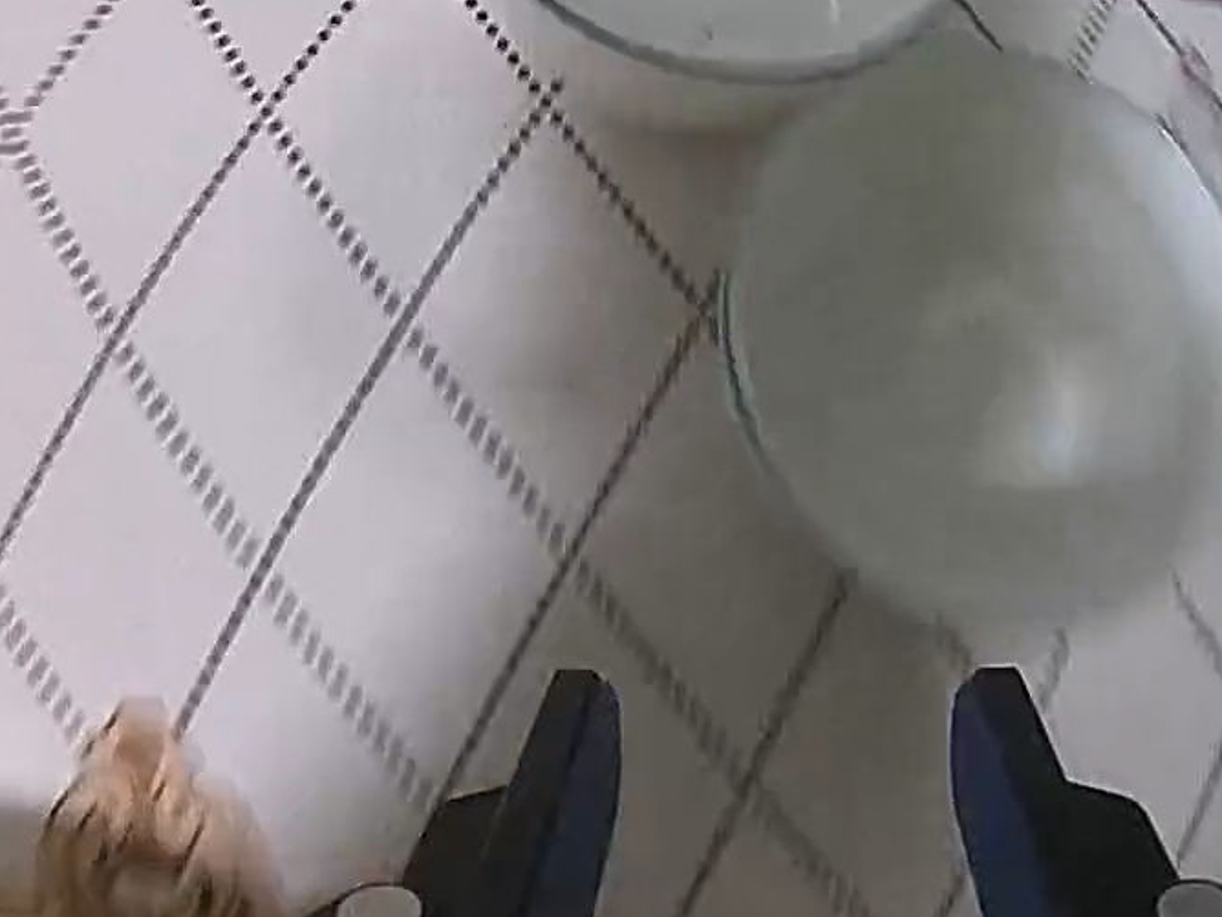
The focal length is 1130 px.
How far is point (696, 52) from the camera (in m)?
0.260
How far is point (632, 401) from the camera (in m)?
0.240
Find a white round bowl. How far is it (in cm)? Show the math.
Position in the image: (988, 306)
Edges: (824, 102), (1165, 572)
Size in the image = sqrt((1165 - 824)^2 + (572 - 102)^2) = 581 px
True size: about 13.9 cm
Depth = focal length * true size / size in the image = 1130 * 13.9 / 581 = 27.0 cm
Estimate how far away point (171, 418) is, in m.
0.213
